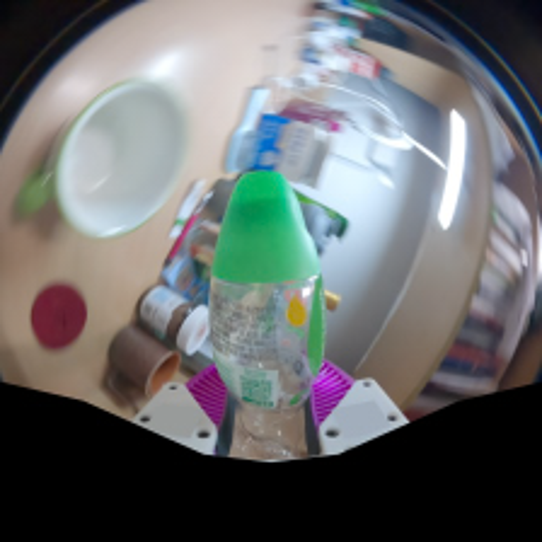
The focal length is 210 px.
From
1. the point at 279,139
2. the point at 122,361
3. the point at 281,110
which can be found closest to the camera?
the point at 122,361

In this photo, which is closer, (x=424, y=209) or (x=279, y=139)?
(x=279, y=139)

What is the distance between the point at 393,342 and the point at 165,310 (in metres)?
0.439

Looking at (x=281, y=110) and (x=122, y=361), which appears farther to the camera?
(x=281, y=110)

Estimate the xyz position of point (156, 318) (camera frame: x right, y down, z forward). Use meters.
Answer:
(-0.168, 0.071, 0.272)

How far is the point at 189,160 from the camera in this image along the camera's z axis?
25.3cm

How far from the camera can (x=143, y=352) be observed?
0.792 ft

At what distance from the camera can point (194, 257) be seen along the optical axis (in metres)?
0.361

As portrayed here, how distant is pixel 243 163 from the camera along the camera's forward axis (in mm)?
362

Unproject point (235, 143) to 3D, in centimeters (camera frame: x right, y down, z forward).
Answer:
(-6.1, -21.7, 31.5)

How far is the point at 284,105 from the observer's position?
1.294ft

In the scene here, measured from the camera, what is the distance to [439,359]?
0.216m

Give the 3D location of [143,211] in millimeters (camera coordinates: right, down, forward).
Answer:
(-89, -41, 125)

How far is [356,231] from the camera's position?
1.874ft

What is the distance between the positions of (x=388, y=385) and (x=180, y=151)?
457 millimetres

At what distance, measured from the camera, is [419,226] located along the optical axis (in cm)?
52.4

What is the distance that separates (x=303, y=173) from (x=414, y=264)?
336 mm

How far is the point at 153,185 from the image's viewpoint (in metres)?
0.131

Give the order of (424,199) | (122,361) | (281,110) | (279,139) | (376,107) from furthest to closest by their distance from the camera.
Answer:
(424,199) → (376,107) → (281,110) → (279,139) → (122,361)

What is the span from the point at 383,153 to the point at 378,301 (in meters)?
0.464

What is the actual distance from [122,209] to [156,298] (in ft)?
0.641

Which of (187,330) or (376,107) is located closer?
(187,330)

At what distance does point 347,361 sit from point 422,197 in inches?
22.88
